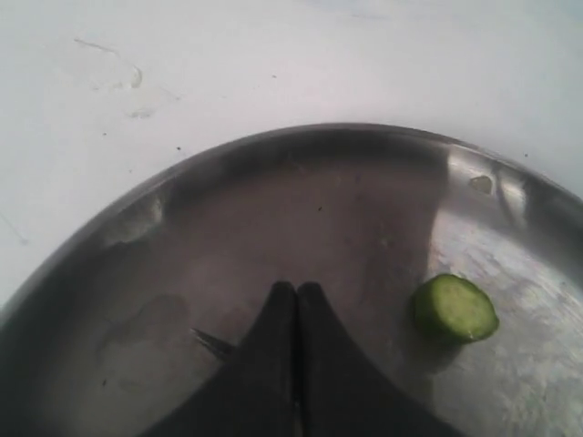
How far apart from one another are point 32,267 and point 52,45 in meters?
0.089

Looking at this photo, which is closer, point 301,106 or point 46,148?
point 46,148

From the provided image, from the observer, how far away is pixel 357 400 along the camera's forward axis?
0.222 ft

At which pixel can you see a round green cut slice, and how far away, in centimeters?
(454, 307), 13.7 centimeters

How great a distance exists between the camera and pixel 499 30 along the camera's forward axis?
0.861 feet

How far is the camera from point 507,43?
0.845 feet

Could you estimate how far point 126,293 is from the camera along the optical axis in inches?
4.96

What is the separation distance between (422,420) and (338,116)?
14.4 cm

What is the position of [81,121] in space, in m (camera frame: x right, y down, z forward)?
(-0.071, -0.026, 0.155)

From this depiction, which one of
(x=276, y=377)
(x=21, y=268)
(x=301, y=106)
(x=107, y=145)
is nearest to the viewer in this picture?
(x=276, y=377)

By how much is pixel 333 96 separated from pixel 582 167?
126 millimetres

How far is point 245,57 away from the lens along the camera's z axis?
0.636 ft

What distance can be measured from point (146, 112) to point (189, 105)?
16 mm

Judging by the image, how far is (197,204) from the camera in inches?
5.64

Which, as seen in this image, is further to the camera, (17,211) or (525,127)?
(525,127)

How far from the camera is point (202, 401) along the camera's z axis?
6.8 cm

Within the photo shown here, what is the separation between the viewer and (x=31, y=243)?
0.423 ft

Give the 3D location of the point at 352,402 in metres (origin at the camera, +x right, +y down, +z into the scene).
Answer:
(0.009, 0.030, 0.067)
